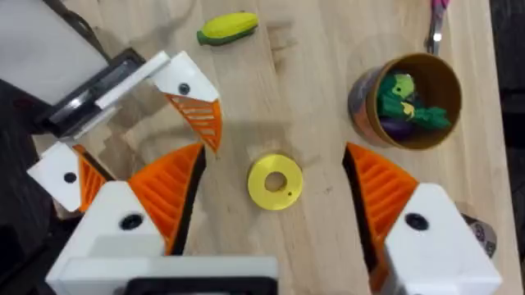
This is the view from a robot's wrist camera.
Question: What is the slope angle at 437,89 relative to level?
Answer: 80 degrees

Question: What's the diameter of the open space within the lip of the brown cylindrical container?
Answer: 13.4 cm

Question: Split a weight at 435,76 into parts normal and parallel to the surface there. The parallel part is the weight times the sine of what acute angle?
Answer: 84 degrees

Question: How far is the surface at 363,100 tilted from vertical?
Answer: 6 degrees

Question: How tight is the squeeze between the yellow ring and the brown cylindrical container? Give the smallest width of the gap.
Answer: 10.9 cm

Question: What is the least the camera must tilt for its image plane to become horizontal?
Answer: 12 degrees

